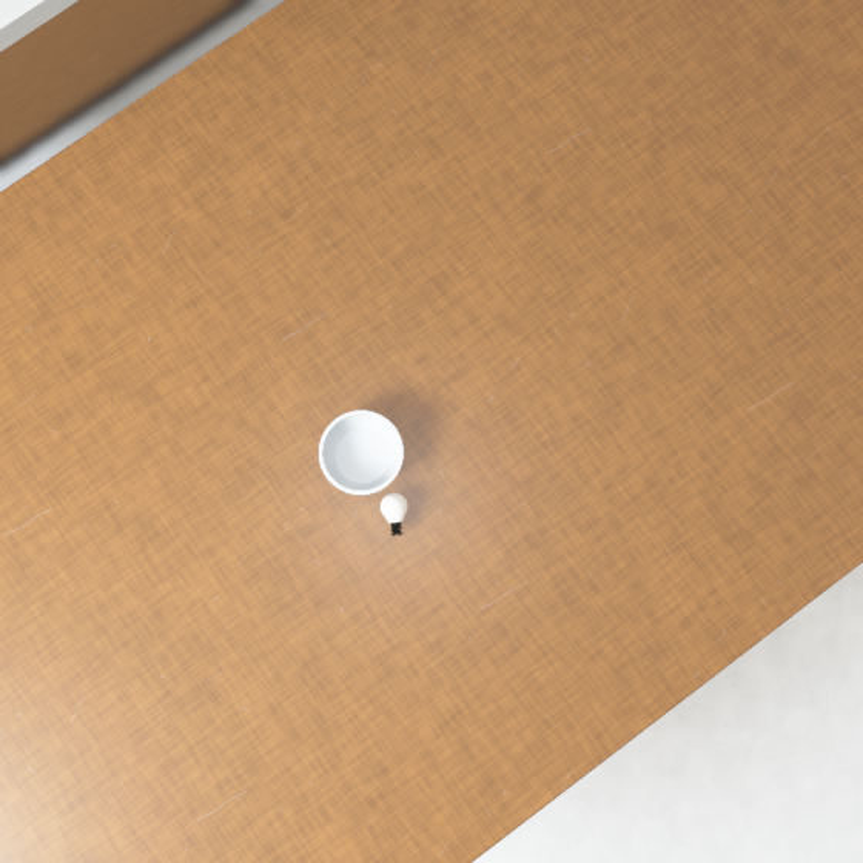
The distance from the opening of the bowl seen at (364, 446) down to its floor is 30 millimetres.
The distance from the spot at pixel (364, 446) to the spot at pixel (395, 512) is 84 millimetres.
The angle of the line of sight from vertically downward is 8°.
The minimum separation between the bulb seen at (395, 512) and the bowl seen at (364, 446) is 9 millimetres.
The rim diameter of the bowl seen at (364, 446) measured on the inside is 83 millimetres.
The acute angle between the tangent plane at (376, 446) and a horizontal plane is 1°.
